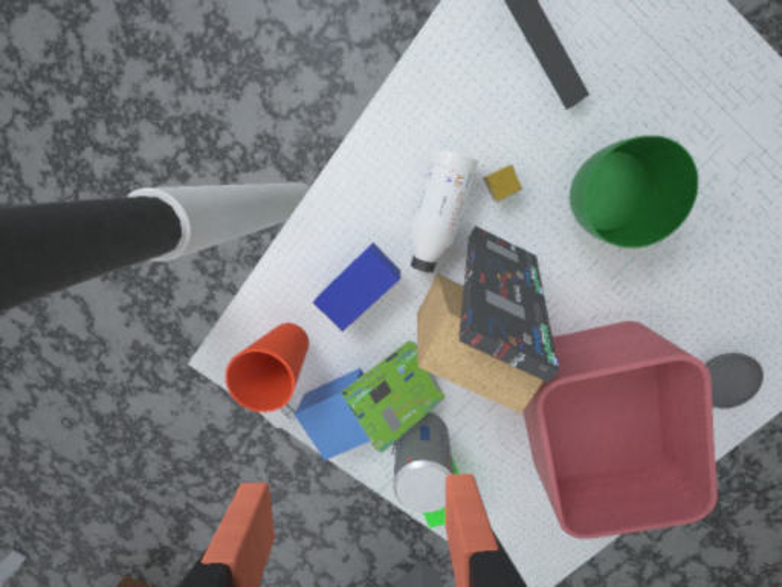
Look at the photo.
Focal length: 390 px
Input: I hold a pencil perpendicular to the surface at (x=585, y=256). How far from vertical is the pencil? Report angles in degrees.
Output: approx. 0°
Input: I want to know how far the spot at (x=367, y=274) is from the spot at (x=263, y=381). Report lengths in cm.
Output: approx. 19 centimeters
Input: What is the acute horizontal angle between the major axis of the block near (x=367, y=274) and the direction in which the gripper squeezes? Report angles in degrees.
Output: approx. 42°
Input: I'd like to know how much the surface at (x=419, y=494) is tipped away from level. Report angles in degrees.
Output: approx. 0°
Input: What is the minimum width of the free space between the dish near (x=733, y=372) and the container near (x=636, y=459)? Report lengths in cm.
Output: approx. 4 centimeters
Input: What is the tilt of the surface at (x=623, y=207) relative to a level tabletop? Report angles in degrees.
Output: approx. 0°
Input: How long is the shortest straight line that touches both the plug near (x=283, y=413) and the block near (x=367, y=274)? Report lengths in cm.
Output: approx. 15 centimeters
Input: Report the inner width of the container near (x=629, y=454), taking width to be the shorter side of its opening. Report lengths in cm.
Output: approx. 17 centimeters
